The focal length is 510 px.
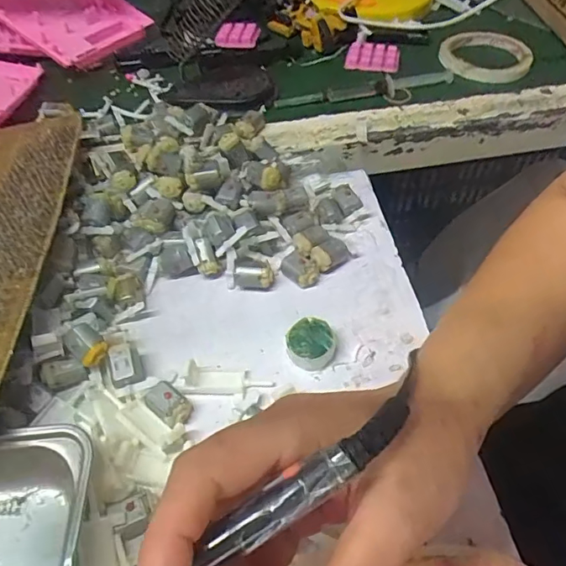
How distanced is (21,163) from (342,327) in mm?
285

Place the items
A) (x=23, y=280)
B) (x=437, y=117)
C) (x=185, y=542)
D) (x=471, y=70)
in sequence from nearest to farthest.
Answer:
1. (x=185, y=542)
2. (x=23, y=280)
3. (x=437, y=117)
4. (x=471, y=70)

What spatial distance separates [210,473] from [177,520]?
0.053ft

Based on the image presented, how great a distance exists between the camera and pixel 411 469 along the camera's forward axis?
0.184 metres

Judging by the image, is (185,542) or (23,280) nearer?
(185,542)

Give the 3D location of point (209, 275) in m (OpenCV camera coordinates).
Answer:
(-0.057, -0.006, 0.391)

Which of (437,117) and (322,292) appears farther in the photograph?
(437,117)

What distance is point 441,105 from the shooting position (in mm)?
503

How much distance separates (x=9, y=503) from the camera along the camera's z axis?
0.941 ft

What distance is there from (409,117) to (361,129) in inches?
2.08

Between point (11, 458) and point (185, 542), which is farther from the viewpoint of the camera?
point (11, 458)

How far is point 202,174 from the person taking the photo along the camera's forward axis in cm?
40.8

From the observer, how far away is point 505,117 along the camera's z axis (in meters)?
0.497

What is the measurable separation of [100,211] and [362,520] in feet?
1.038

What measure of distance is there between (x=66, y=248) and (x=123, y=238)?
0.046 m

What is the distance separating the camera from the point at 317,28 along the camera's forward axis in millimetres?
573

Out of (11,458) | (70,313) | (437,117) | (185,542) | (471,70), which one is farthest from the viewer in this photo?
(471,70)

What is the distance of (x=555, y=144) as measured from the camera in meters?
0.530

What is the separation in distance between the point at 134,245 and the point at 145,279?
30 mm

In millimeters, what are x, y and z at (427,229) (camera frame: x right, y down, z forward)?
(308, -114, 1083)

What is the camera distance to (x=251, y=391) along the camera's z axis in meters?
0.333

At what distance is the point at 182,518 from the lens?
6.00 inches

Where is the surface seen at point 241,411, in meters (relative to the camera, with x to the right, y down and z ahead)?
(-0.026, 0.080, 0.314)
